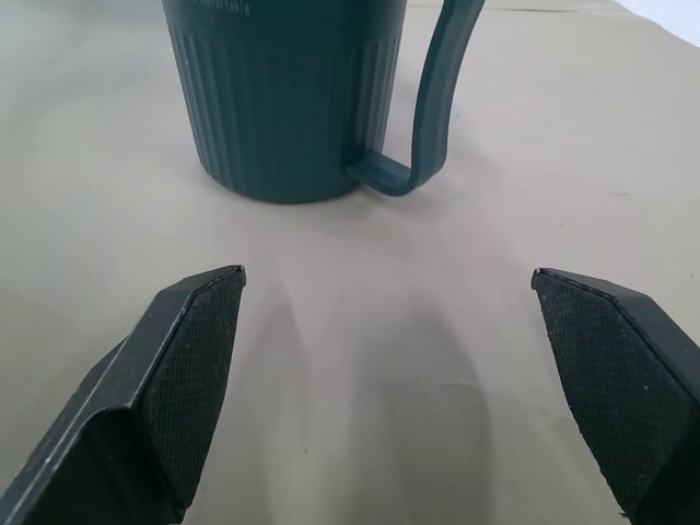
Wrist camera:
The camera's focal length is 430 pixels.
Distance between the mug at (x=287, y=98) and the point at (x=173, y=357) please
(in cm) Round it. Tell me briefly. Answer: Looks like 9 centimeters.
If I'm looking through this camera, how far away is the point at (x=447, y=354)? (in cm) Round it. Tell me briefly. Answer: Somewhere near 12 centimeters.
How far is the mug at (x=287, y=98) from where the picture was taken? (in cm) Round it. Tell me briefly. Answer: Estimated at 13 centimeters.
How far off is the point at (x=369, y=386) from whoever took this picture? (in cm) Round it. Tell me briefly. Answer: 11 centimeters.
Which of the point at (x=233, y=223) and the point at (x=208, y=312) is the camera farther from? Answer in a sentence. Answer: The point at (x=233, y=223) is the farther one.
